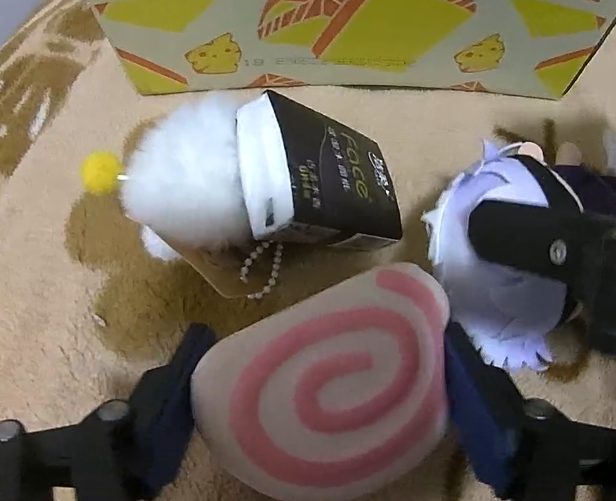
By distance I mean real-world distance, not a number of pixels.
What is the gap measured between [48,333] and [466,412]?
16.1cm

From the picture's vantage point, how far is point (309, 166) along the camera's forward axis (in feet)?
0.379

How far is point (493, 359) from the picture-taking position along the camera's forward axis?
0.125m

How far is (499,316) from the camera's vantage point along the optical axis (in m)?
0.120

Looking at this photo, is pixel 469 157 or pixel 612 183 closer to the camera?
pixel 612 183

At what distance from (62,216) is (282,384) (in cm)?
14.5

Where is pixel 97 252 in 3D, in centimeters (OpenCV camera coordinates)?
(-9.3, 0.2, 15.9)

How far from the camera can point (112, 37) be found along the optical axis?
0.488 feet

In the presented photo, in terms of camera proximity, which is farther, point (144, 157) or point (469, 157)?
point (469, 157)

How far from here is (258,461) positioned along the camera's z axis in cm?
8.3

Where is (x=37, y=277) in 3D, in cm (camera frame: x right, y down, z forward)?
(-12.6, 1.4, 15.5)

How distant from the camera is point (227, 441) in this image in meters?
0.084

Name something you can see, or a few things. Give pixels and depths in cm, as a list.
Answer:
- pink-swirl cushion [323, 387]: 8.8 cm
- rug [26, 295]: 15.1 cm
- white fluffy plush [184, 186]: 11.9 cm
- black tissue pack [330, 186]: 12.1 cm
- cardboard box [349, 18]: 14.6 cm

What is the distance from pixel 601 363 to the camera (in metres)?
0.136

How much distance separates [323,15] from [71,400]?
19.0 centimetres

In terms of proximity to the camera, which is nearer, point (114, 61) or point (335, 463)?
point (335, 463)

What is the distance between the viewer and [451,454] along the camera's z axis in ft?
0.427

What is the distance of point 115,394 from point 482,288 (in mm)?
140
